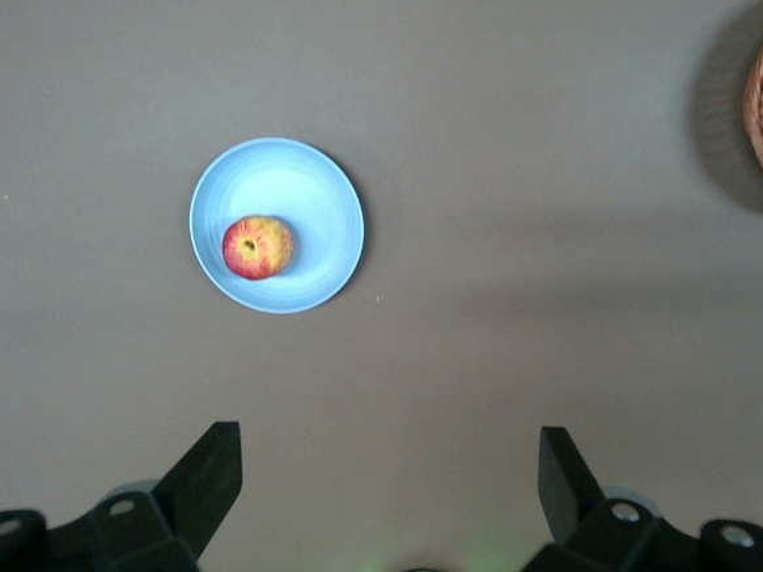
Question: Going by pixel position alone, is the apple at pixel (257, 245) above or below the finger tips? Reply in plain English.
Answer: In the picture, the apple at pixel (257, 245) is above the finger tips.

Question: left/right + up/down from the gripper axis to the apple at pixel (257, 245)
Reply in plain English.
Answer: The sideways and vertical offset from the gripper's axis to the apple at pixel (257, 245) is 16.7 centimetres left and 4.8 centimetres up.

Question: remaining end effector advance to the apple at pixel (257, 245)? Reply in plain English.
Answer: The apple at pixel (257, 245) lies ahead of the gripper tips, along the gripper axis, by 38.1 centimetres.

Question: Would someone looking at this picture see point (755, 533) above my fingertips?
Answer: No.

